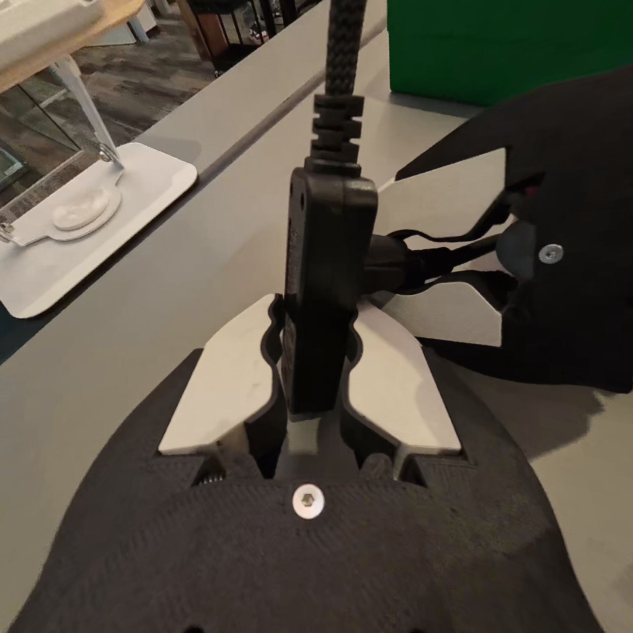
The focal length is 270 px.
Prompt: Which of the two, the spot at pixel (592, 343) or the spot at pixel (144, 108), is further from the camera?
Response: the spot at pixel (144, 108)

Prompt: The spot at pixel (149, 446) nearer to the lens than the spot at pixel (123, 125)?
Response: yes

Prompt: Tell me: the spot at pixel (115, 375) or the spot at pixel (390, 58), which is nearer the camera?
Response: the spot at pixel (115, 375)

